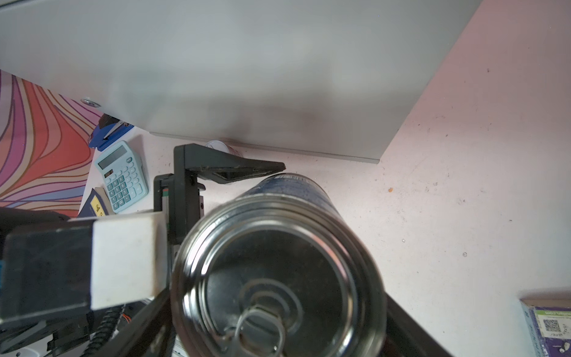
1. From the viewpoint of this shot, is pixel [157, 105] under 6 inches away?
Nope
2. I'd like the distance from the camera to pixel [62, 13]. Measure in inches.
5.2 inches
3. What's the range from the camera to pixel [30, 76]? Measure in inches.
10.5 inches
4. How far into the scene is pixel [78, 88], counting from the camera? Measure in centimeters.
27.9 centimeters
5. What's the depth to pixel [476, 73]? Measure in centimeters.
34.7 centimeters
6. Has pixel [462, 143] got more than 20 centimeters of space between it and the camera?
Yep
